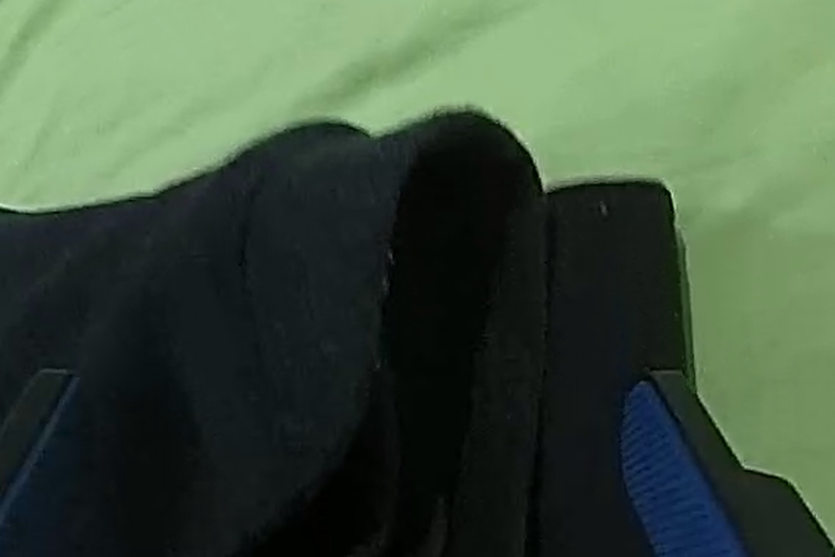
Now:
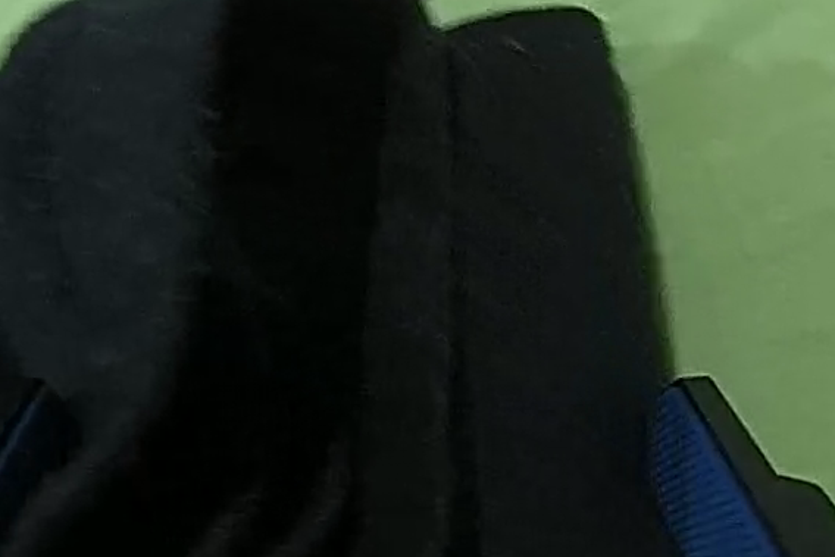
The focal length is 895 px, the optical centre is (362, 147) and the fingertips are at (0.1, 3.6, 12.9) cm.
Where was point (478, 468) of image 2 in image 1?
[554, 531]
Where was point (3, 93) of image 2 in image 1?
[206, 210]
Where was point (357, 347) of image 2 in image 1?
[475, 434]
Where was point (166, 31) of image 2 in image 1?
[355, 187]
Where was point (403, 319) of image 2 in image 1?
[500, 414]
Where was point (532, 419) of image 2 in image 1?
[594, 497]
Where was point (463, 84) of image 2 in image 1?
[559, 237]
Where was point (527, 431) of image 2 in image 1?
[590, 505]
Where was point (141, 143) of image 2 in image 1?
[332, 270]
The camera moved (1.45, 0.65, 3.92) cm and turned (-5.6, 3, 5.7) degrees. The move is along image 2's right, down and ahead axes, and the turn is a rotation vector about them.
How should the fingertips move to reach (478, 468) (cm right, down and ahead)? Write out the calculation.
Same point in image 1: (554, 531)
Lens distortion: too large to triangulate
Depth by eye ≈ 11.6 cm
Right of the camera ≈ 1.6 cm
Down from the camera ≈ 4.4 cm
From the fingertips = (right, down, depth) - fingertips = (1.6, 4.4, 11.6) - (0.1, 3.6, 12.9) = (1.5, 0.8, -1.3) cm
Is that point where the fingertips would close? yes
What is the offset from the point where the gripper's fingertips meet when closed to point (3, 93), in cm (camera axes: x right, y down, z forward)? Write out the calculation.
Same point in image 1: (206, 210)
Lens distortion: too large to triangulate
Depth by eye ≈ 13.5 cm
Right of the camera ≈ -5.7 cm
Down from the camera ≈ -0.9 cm
From the fingertips = (right, down, depth) - fingertips = (-5.7, -0.9, 13.5) - (0.1, 3.6, 12.9) = (-5.8, -4.5, 0.6) cm
Is that point where the fingertips would close? no
